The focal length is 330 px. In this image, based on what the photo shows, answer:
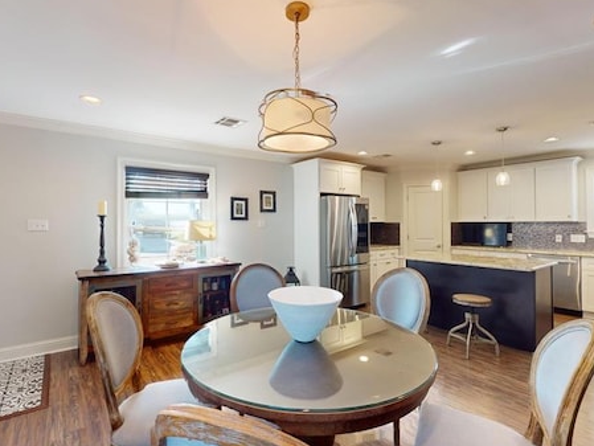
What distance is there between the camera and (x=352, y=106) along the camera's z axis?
295 cm

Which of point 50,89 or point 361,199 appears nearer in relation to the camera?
point 50,89

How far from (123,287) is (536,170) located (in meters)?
5.82

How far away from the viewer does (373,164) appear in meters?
5.89

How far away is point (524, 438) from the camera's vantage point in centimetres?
140

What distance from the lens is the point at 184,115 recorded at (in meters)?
3.11

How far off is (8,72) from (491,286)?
4626mm

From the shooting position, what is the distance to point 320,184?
483 cm

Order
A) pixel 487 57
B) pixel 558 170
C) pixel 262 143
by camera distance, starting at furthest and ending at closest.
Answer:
pixel 558 170
pixel 487 57
pixel 262 143

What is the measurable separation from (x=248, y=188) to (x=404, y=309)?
2.97 m

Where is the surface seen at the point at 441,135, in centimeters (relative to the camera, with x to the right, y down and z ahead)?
(167, -102, 396)

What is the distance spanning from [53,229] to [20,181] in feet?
1.75

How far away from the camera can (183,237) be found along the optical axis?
4.11 m

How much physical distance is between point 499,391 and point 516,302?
3.91ft

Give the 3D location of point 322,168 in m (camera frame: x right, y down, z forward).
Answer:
(0.35, -0.79, 4.85)

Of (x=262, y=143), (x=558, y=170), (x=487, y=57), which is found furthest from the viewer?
(x=558, y=170)

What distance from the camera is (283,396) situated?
45.7 inches

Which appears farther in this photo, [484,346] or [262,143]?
[484,346]

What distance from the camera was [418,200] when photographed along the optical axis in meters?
6.00

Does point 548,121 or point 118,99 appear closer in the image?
point 118,99

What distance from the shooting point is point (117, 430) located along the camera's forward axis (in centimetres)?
138

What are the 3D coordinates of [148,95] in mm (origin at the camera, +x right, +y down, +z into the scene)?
(-1197, -1023, 2616)

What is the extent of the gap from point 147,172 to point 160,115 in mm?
988
